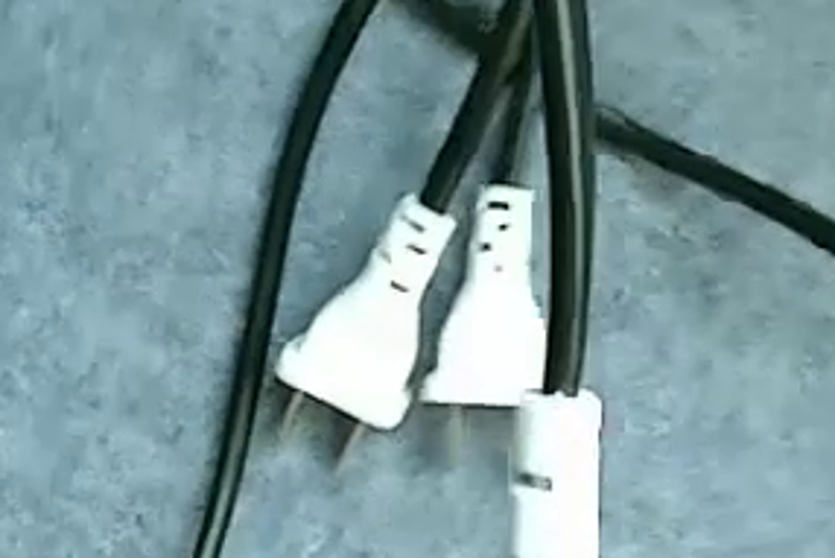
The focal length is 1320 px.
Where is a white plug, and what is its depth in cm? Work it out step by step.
Location: (491, 354)
Endpoints: (474, 404), (533, 211)
Apparent size = sqrt((533 - 474)^2 + (404 - 211)^2) = 202 px
Actual size: about 3.6 cm
Depth = focal length * actual size / apparent size = 1320 * 3.6 / 202 = 23.5 cm
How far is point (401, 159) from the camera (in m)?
0.236
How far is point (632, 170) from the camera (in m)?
0.238
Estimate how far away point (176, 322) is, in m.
0.240
